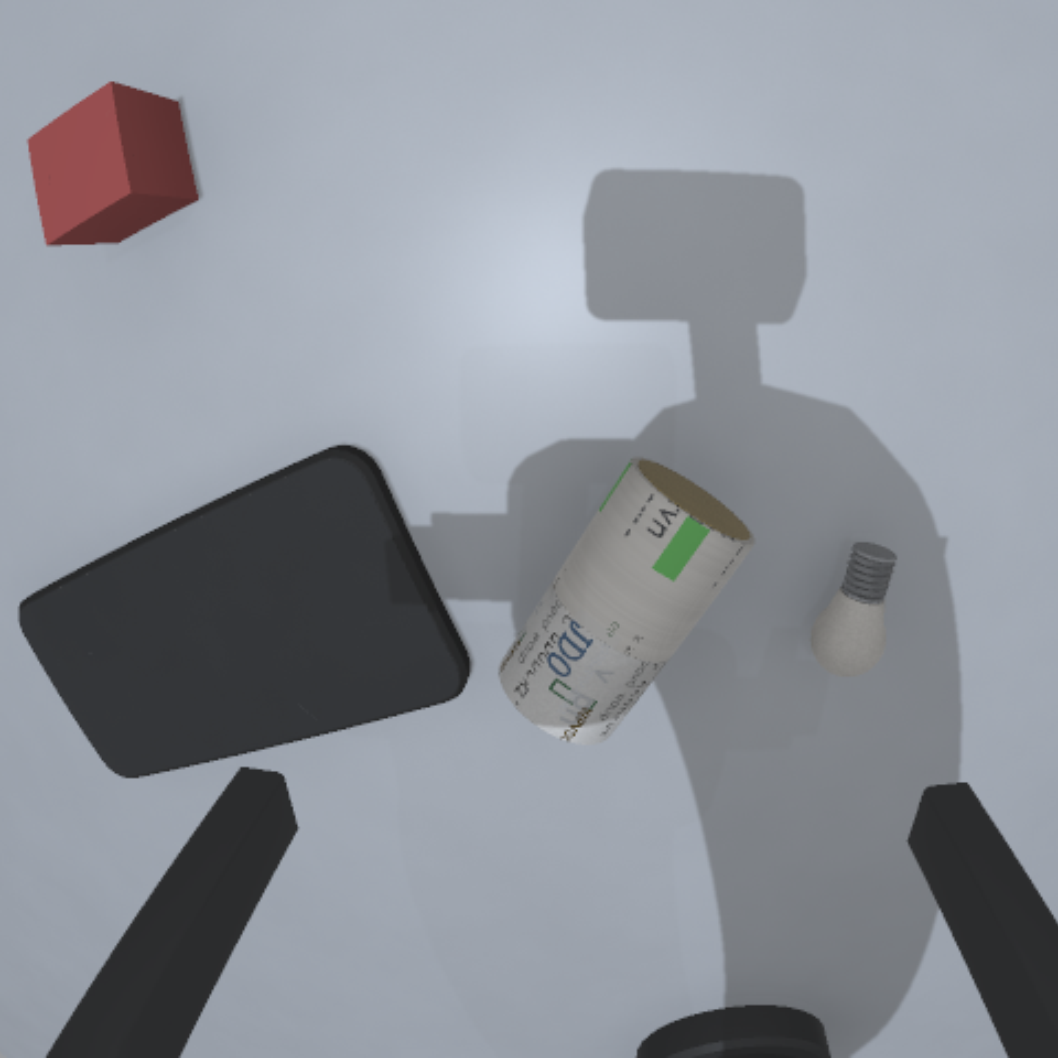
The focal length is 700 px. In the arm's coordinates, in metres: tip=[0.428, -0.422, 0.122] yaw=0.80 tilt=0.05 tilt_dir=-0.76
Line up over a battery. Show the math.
Battery: at (622, 602)
Going straight down, the gripper lands at: (607, 628)
Gap right in the picture ≈ 0.003 m
Gap up in the picture ≈ 0.006 m
Picture right, in the arm's axes = (cos(yaw), sin(yaw)) = (cos(0.80), sin(0.80)) = (0.697, 0.717)
Picture up, in the arm's axes = (-sin(yaw), cos(yaw)) = (-0.717, 0.697)
Move = gap right * picture right + gap up * picture up = 0.003 * (0.697, 0.717) + 0.006 * (-0.717, 0.697) = (-0.002, 0.006) m
New position = tip + move = (0.428, -0.422) + (-0.002, 0.006) = (0.426, -0.416) m
Distance to move = sqrt((-0.002)^2 + 0.006^2) = 0.006 m
Lined up before the move (within 0.02 m)? 0.006 < 0.02, so yes
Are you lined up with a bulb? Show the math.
Bulb: at (856, 613)
Going straight down, the gripper lands at: (607, 628)
Gap right in the picture ≈ 0.060 m
Gap up in the picture ≈ -0.004 m
Picture right, in the arm's axes = (cos(yaw), sin(yaw)) = (cos(0.80), sin(0.80)) = (0.697, 0.717)
Picture up, in the arm's axes = (-sin(yaw), cos(yaw)) = (-0.717, 0.697)
Move = gap right * picture right + gap up * picture up = 0.060 * (0.697, 0.717) + (-0.004) * (-0.717, 0.697) = (0.045, 0.040) m
New position = tip + move = (0.428, -0.422) + (0.045, 0.040) = (0.473, -0.382) m
Distance to move = sqrt(0.045^2 + 0.040^2) = 0.060 m
Lined up (within 0.02 m)? 0.060 >= 0.02, so no
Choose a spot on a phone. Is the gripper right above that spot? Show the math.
Phone: at (250, 622)
Going straight down, the gripper lands at: (607, 628)
Gap right in the picture ≈ -0.099 m
Gap up in the picture ≈ -0.016 m
Picture right, in the arm's axes = (cos(yaw), sin(yaw)) = (cos(0.80), sin(0.80)) = (0.697, 0.717)
Picture up, in the arm's axes = (-sin(yaw), cos(yaw)) = (-0.717, 0.697)
Move = gap right * picture right + gap up * picture up = -0.099 * (0.697, 0.717) + (-0.016) * (-0.717, 0.697) = (-0.058, -0.082) m
New position = tip + move = (0.428, -0.422) + (-0.058, -0.082) = (0.370, -0.504) m
Distance to move = sqrt((-0.058)^2 + (-0.082)^2) = 0.100 m
Lined up (within 0.02 m)? 0.100 >= 0.02, so no
